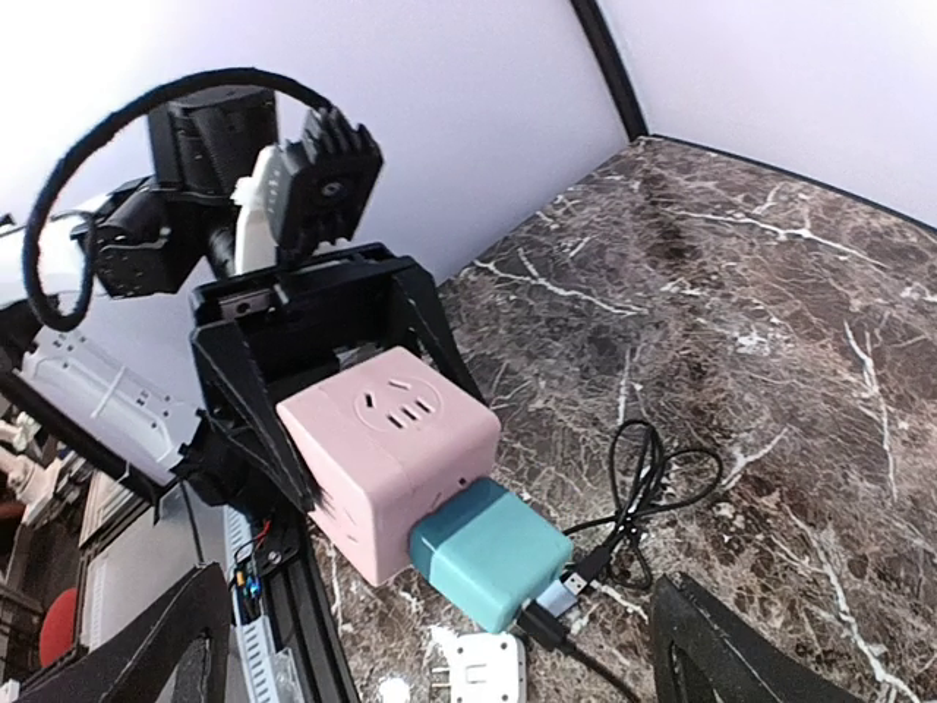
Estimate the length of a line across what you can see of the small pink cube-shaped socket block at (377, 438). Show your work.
Real size ≈ 6.2 cm
Endpoints: (325, 380), (439, 506)
Size in pixels = sqrt((439 - 325)^2 + (506 - 380)^2) = 170 px
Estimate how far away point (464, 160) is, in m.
0.684
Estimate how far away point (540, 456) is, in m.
0.436
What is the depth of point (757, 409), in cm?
35.3
